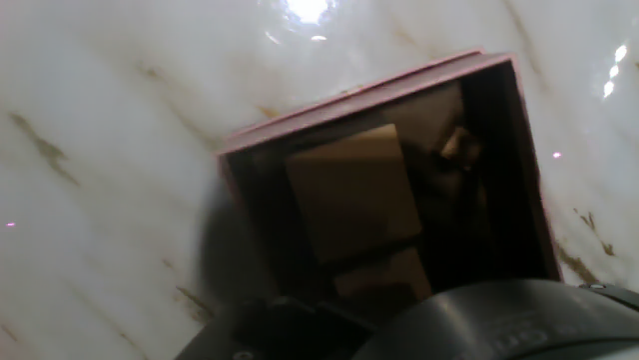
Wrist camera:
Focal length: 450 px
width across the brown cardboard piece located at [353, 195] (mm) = 57
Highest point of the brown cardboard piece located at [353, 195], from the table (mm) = 67
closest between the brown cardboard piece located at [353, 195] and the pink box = brown cardboard piece
